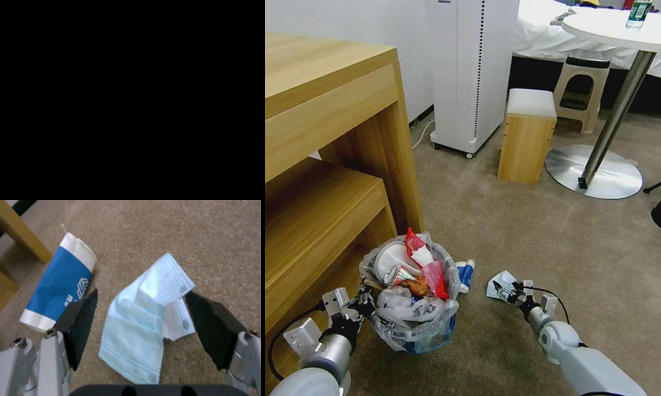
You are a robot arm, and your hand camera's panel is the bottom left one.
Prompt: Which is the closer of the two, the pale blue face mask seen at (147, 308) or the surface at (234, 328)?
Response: the surface at (234, 328)

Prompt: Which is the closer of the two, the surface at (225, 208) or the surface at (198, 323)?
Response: the surface at (198, 323)

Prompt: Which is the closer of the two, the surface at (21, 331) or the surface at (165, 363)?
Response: the surface at (165, 363)

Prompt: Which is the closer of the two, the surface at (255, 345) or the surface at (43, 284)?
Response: the surface at (255, 345)

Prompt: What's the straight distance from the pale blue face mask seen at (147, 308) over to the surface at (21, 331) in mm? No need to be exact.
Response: about 283 mm

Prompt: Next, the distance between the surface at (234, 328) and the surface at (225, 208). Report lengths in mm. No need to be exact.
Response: about 173 mm

